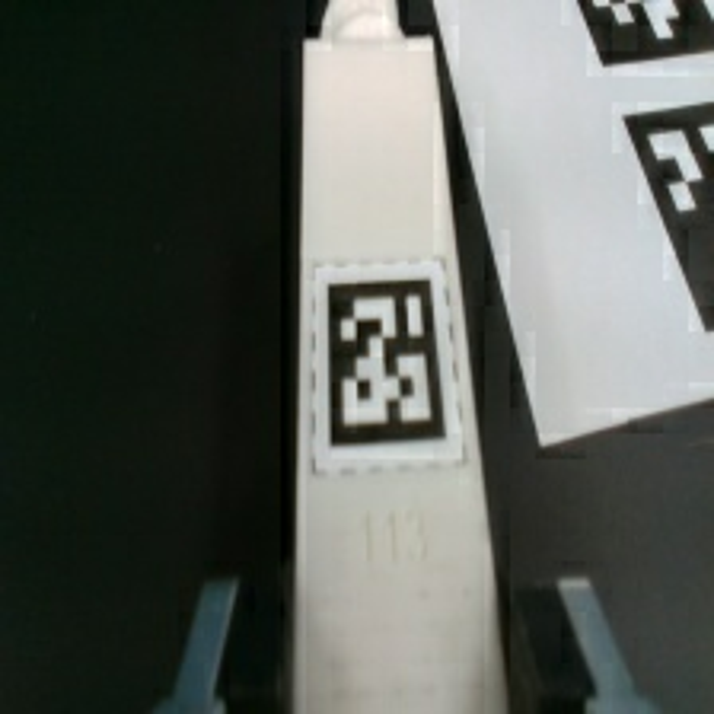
From the lens, point (151, 655) is about 10 cm away.
The distance of point (227, 361) from point (196, 49) is about 7 cm.
Looking through the camera, point (623, 438) is about 12 cm away.
In this photo, of point (243, 43) and point (629, 594), the one closer to the camera is point (629, 594).
Of the two, point (227, 361) and point (196, 49), the farther is point (196, 49).
Measured in 3D, the distance from point (623, 438) to point (243, 43) is 13 cm.
Point (164, 384) sits 12 cm from the camera.
